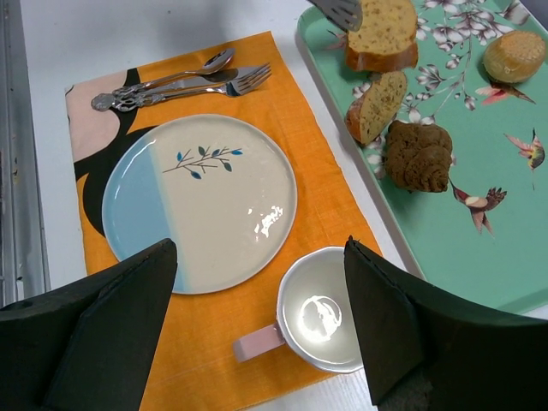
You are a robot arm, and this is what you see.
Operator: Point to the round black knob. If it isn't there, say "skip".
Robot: skip
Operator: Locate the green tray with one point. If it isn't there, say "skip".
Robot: (479,248)
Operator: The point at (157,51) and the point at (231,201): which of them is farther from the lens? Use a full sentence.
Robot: For the point at (157,51) versus the point at (231,201), the deeper object is the point at (157,51).
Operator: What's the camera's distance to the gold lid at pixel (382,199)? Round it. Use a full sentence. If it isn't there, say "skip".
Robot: skip
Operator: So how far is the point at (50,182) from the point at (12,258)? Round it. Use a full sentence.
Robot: The Euclidean distance from the point at (50,182) to the point at (12,258) measures 0.09m.
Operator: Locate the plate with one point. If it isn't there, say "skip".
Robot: (201,201)
